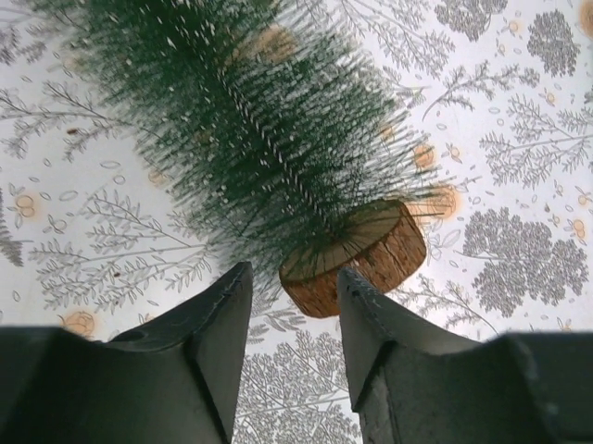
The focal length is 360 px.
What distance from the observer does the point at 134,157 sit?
9.38 inches

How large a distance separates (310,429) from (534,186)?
27.3 cm

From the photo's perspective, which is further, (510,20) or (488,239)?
(510,20)

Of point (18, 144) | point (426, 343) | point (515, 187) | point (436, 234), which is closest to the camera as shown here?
point (426, 343)

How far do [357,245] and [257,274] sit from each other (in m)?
0.098

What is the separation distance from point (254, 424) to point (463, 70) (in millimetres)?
323

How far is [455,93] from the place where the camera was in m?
0.300

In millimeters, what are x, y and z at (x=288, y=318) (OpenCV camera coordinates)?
(-6, 66, 255)

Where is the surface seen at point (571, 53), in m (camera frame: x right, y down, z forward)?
(0.255, -0.161, 0.333)

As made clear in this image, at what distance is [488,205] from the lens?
0.986 feet

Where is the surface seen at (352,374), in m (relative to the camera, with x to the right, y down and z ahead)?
(0.016, 0.043, 0.104)

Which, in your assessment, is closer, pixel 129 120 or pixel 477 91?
pixel 129 120

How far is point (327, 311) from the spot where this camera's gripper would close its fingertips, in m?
0.052

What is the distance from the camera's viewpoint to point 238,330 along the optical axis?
110 mm

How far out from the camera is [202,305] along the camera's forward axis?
0.096 meters

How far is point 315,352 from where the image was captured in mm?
258

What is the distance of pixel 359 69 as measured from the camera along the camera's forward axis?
0.917 ft

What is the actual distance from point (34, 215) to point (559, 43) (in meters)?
0.450

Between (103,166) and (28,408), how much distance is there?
0.234m

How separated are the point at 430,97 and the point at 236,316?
262 mm

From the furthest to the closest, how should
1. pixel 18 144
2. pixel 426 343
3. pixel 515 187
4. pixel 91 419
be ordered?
pixel 515 187 → pixel 18 144 → pixel 426 343 → pixel 91 419

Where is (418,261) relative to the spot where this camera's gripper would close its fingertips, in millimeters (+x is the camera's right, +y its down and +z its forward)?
(62, -1, 30)

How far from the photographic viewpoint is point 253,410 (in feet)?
0.804

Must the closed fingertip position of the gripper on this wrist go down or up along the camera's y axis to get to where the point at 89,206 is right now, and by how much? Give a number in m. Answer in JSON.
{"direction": "up", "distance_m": 0.031}

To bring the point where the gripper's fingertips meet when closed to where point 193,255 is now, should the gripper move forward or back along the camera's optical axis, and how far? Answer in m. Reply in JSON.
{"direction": "forward", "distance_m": 0.094}

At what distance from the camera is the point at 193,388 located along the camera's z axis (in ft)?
0.214

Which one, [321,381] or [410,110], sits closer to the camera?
[321,381]
